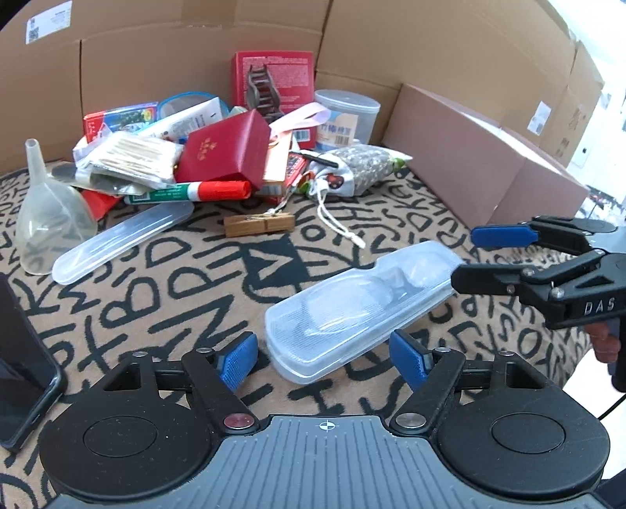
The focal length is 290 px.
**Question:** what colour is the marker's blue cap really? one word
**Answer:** Red

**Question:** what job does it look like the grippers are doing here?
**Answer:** Looks like two grippers are about to handle the clear plastic case in front of a pile of small items.

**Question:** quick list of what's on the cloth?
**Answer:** Phone, funnel, clear plastic case and lid, marker, cotton swabs, clothespin, small boxes, tub, white cable

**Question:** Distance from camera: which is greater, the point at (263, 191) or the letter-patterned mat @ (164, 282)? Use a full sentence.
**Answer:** Of the point at (263, 191) and the letter-patterned mat @ (164, 282), the one with the larger depth is the point at (263, 191).

